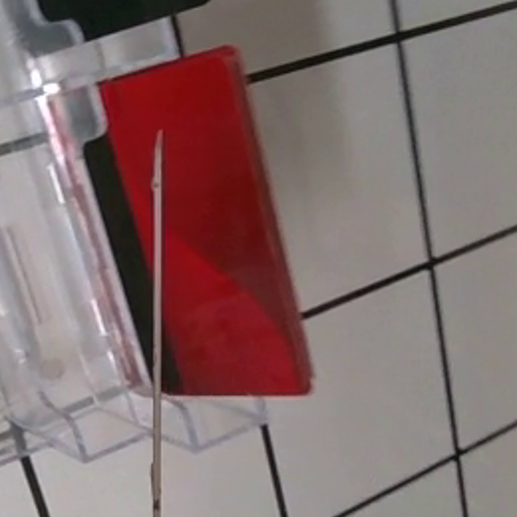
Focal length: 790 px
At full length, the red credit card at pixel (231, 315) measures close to 3.3 inches.
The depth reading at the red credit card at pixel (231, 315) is 7.9 inches.
